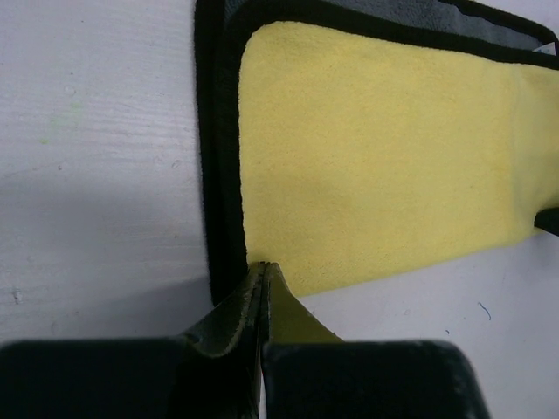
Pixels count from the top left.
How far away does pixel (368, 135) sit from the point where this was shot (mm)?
approx. 166 mm

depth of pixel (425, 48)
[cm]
approx. 18.2 cm

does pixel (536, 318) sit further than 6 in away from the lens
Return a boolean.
true

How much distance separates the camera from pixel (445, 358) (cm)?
approx. 3.3 cm

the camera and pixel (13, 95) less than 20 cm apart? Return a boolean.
true

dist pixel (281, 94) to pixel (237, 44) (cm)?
approx. 2.6 cm

